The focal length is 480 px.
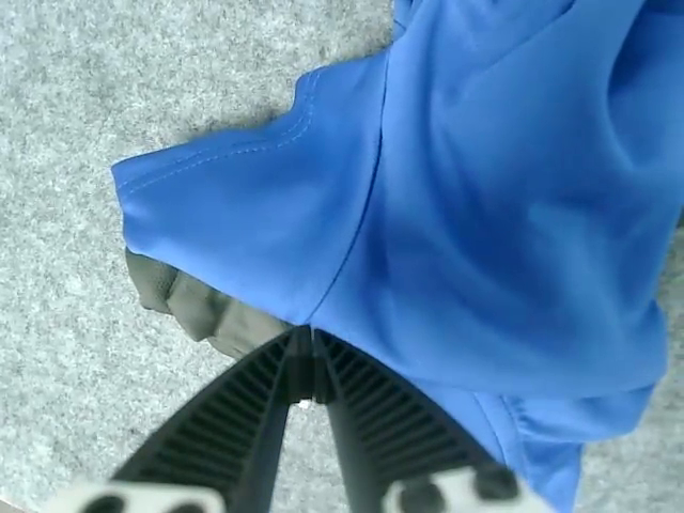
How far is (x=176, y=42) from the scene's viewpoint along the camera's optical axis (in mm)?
207

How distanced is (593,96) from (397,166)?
0.050 m

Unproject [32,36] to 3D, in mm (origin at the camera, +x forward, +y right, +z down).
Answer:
(217, -139, -100)

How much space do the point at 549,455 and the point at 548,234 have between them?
110mm

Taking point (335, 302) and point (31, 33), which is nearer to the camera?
point (335, 302)

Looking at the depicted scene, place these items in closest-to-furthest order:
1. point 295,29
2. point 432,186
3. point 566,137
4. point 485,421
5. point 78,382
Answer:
point 566,137 < point 432,186 < point 485,421 < point 295,29 < point 78,382

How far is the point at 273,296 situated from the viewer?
0.491 ft

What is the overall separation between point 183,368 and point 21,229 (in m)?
0.103

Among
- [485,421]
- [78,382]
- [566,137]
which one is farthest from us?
[78,382]

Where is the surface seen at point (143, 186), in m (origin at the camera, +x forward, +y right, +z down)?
(0.172, -0.070, -0.025)

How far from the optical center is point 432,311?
14.3 cm

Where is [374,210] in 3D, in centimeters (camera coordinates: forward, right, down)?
(14.3, 1.0, -1.4)

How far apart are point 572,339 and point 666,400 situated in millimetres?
107

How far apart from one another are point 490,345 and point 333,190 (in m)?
0.066

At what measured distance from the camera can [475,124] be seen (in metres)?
0.128

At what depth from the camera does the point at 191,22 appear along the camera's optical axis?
0.205 metres

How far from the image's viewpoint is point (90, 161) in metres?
0.224

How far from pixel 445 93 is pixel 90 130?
168 millimetres

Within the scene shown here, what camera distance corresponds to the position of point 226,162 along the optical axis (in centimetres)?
16.9

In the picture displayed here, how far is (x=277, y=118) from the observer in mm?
207

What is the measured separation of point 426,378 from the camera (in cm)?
15.1

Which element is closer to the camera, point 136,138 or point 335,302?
point 335,302

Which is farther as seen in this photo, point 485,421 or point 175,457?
point 485,421
